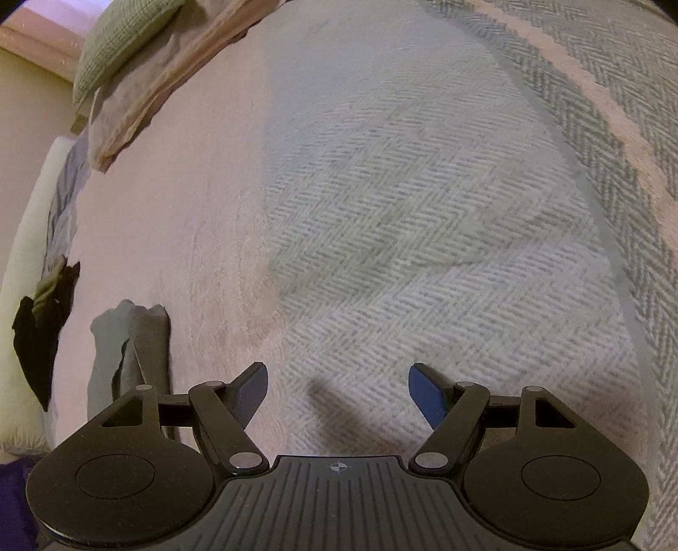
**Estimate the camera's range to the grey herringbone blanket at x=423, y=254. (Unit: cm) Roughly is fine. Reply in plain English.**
The distance from the camera to the grey herringbone blanket at x=423, y=254 comes out to 18 cm.

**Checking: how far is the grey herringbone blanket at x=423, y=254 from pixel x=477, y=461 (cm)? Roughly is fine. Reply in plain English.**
The real-world distance between the grey herringbone blanket at x=423, y=254 and pixel x=477, y=461 is approximately 14 cm.

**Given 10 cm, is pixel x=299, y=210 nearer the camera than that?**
Nope.

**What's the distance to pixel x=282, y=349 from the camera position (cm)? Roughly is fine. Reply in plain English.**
The range from the camera to pixel x=282, y=349 is 22 cm.

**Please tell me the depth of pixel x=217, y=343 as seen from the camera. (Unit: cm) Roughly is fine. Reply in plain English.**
The range from the camera to pixel x=217, y=343 is 25 cm.

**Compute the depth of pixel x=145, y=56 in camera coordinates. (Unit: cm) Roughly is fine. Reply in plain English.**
Seen from the camera, pixel x=145, y=56 lies at a depth of 44 cm.

